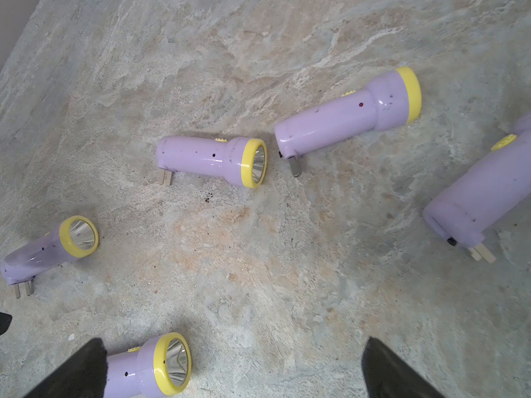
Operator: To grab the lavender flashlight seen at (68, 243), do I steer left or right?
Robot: Going by the photo, left.
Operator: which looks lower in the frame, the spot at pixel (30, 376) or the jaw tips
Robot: In the frame, the spot at pixel (30, 376) appears lower than the jaw tips.
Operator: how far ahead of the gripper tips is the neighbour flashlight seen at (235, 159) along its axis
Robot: 0.178 m more.
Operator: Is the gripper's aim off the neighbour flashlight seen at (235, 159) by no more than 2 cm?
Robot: yes
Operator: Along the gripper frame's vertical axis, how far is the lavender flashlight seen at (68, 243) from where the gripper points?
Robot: Move the gripper 0.090 m down.
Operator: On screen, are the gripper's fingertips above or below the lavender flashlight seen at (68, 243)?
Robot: In the 2D image, the gripper's fingertips are below the lavender flashlight seen at (68, 243).
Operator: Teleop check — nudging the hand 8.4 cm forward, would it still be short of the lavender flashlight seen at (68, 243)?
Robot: yes
